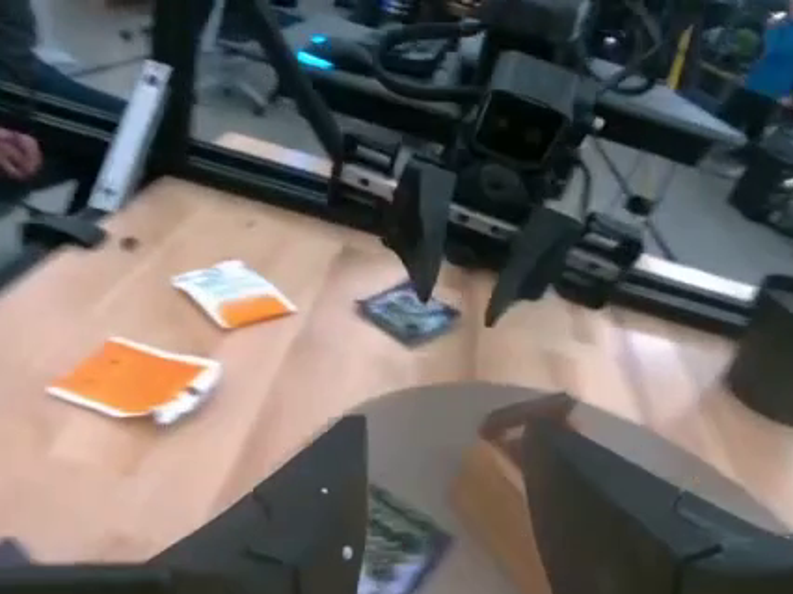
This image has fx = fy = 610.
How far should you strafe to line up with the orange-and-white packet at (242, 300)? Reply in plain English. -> Approximately 5 in to the left.
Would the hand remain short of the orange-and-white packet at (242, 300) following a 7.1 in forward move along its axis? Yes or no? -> Yes.
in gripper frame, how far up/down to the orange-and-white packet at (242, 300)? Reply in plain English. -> Move 3 in down.
